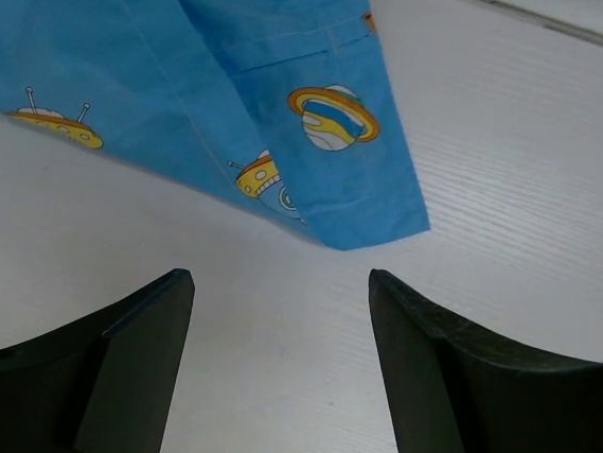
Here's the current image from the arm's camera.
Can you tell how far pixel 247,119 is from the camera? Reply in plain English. Pixel 247,119 is at a depth of 8.2 inches.
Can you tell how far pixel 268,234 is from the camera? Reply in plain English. Pixel 268,234 is at a depth of 10.0 inches.
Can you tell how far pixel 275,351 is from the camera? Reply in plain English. Pixel 275,351 is at a depth of 10.1 inches.
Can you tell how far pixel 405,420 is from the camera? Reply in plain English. Pixel 405,420 is at a depth of 4.0 inches.
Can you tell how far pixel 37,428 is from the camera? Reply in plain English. Pixel 37,428 is at a depth of 2.4 inches.
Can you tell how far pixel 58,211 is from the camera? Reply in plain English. Pixel 58,211 is at a depth of 10.1 inches.
